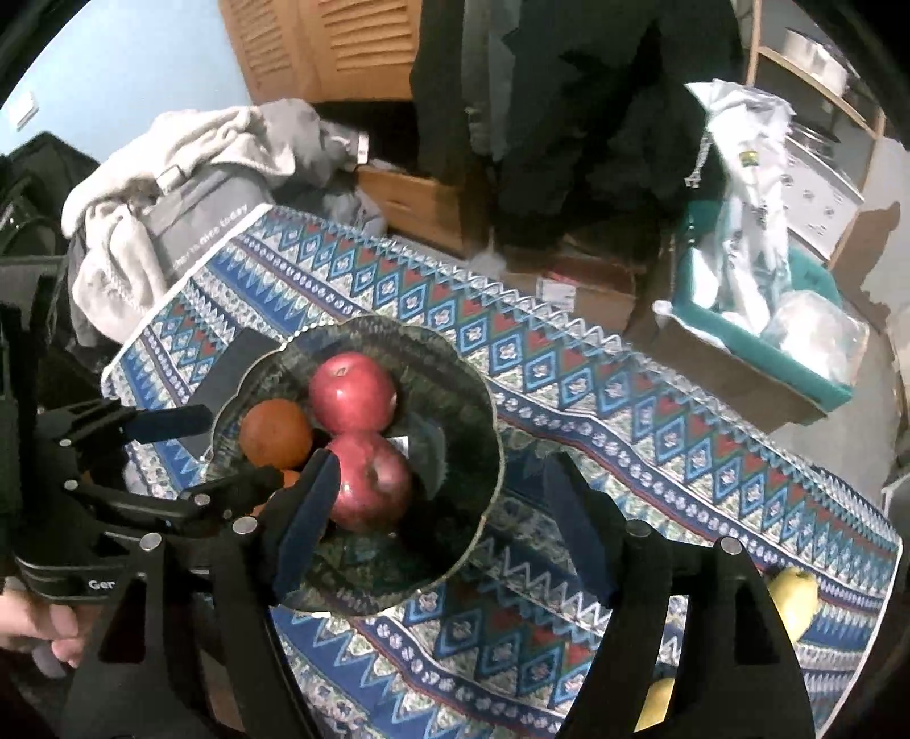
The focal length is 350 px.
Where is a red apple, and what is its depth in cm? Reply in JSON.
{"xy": [352, 393], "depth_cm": 25.3}
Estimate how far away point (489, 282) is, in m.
0.339
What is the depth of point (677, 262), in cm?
39.7
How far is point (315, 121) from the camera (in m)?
0.624
